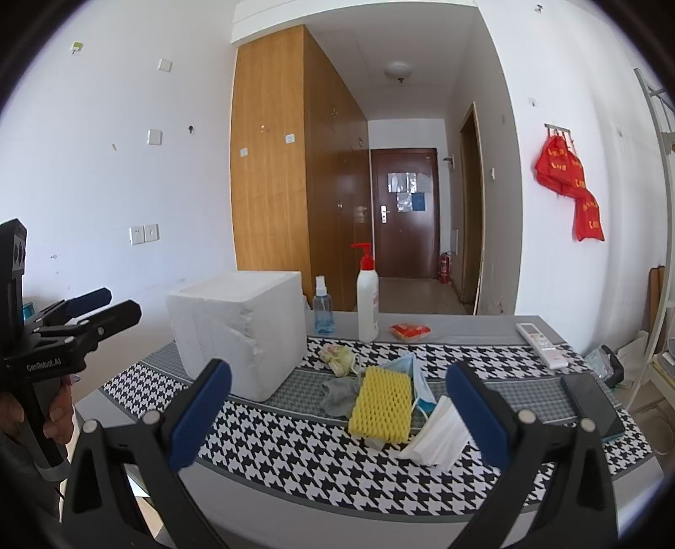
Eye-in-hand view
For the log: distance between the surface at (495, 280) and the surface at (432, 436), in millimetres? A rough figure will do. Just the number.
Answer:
1727
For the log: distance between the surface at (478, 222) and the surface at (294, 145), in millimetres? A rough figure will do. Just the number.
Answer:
2076
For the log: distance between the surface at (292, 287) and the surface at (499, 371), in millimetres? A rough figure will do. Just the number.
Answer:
385
